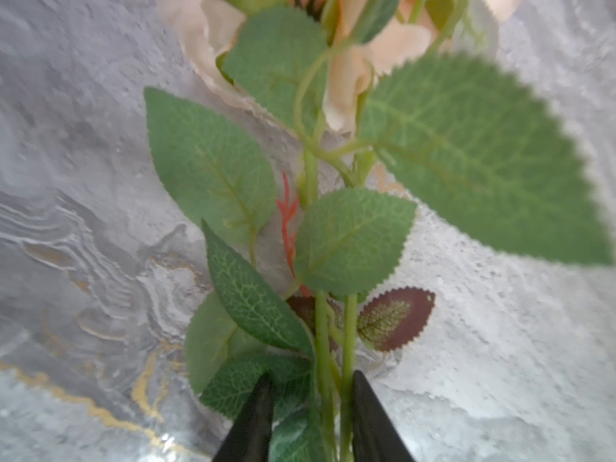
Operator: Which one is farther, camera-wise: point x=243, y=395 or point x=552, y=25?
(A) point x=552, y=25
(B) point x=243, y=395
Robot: A
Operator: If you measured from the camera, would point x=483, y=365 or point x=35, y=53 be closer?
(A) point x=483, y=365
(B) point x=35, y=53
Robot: B
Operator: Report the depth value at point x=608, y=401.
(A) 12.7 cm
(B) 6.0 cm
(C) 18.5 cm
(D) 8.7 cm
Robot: A
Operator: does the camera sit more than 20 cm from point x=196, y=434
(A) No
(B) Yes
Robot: A
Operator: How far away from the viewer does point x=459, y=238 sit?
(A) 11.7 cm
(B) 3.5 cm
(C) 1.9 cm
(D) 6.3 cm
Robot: A
